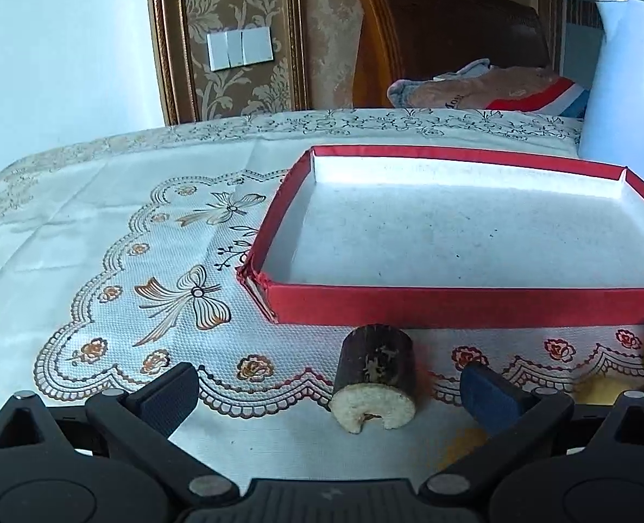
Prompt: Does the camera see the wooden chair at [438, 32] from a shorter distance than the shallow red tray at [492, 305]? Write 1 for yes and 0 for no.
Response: 0

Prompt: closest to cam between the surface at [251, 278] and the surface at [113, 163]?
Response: the surface at [251, 278]

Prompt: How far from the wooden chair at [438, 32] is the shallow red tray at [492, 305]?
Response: ~1414 mm

